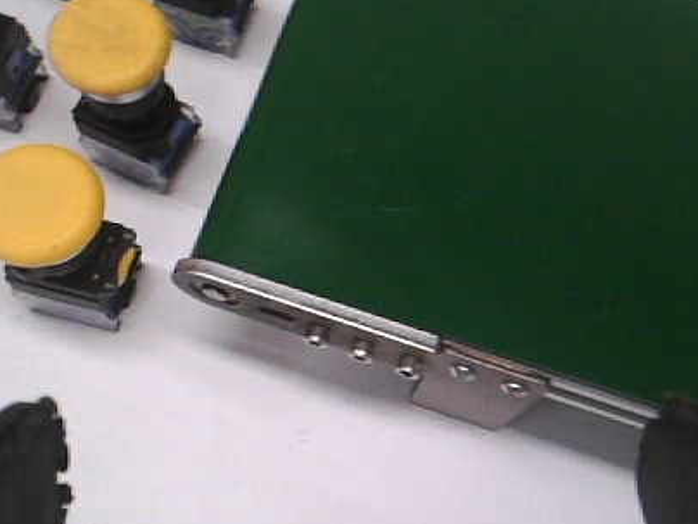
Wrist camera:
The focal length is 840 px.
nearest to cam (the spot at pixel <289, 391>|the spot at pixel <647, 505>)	the spot at pixel <647, 505>
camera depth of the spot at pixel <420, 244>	25.4 centimetres
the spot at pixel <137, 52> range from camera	26.5 centimetres
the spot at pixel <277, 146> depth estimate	26.3 centimetres
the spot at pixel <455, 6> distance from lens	28.8 centimetres
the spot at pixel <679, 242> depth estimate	26.1 centimetres
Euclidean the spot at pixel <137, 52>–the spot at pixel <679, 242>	17.8 centimetres
